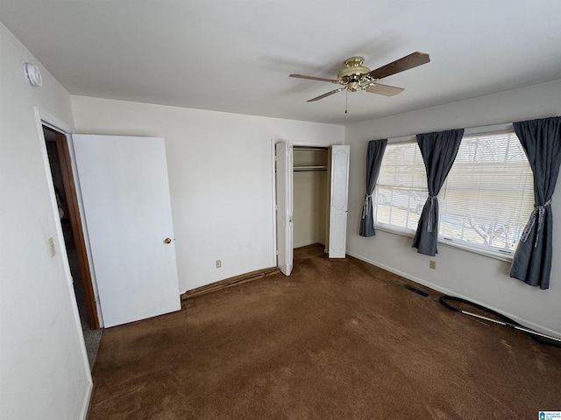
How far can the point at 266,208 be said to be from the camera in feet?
11.1

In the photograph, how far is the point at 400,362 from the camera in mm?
1857

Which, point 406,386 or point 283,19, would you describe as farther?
point 406,386

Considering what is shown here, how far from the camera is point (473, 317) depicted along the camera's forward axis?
2414 mm

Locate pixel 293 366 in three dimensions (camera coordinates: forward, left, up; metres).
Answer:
(1.83, -0.11, -1.30)

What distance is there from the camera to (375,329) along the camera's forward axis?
2.25m

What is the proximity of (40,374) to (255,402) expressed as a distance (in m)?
1.23

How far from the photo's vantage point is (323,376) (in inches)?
68.2

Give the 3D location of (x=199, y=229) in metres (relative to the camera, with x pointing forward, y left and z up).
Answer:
(2.90, 1.07, -0.26)

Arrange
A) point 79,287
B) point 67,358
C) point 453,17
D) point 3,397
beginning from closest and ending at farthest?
1. point 3,397
2. point 453,17
3. point 67,358
4. point 79,287

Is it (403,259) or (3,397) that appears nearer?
(3,397)

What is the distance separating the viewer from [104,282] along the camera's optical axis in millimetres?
2287

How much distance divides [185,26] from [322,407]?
2494mm

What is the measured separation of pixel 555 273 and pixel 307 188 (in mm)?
3311

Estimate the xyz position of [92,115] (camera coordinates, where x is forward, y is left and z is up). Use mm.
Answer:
(2215, 1891, 948)

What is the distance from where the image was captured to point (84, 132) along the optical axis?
220cm

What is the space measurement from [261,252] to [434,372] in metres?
2.37

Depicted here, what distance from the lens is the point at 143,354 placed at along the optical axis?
6.47 ft

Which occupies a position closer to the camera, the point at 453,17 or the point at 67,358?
the point at 453,17

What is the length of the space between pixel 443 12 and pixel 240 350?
8.86ft

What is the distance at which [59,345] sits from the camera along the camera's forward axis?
1.28 m

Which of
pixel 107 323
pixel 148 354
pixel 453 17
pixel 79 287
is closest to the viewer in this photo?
pixel 453 17

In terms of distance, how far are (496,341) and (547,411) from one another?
0.66 m
